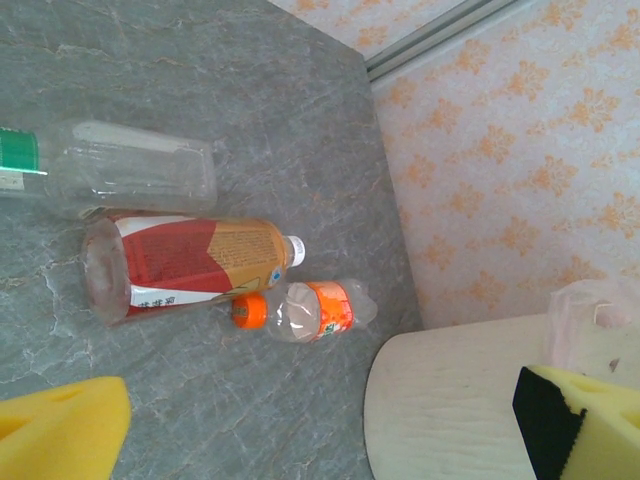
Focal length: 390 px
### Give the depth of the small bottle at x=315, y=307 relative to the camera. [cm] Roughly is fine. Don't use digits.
thirty-seven centimetres

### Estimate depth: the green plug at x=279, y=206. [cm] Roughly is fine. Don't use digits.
not in the image

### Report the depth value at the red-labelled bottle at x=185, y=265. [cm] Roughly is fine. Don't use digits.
twenty-six centimetres

